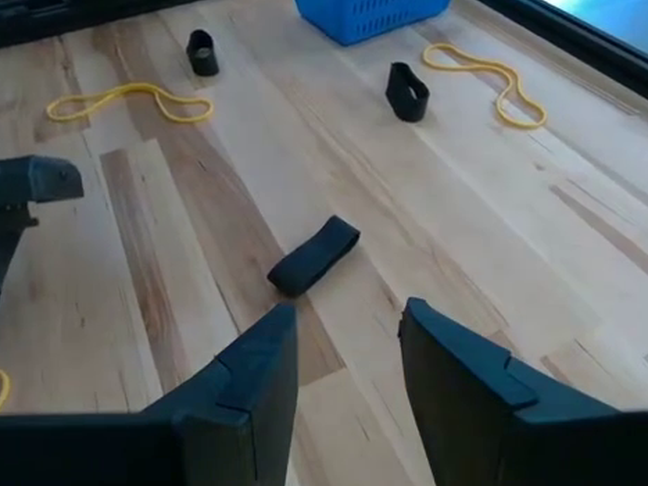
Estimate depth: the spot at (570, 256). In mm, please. 267 millimetres
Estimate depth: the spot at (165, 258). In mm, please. 271 millimetres
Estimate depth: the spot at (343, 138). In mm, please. 339 millimetres
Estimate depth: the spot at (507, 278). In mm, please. 258 millimetres
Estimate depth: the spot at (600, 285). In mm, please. 255 millimetres
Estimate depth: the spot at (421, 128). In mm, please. 345 millimetres
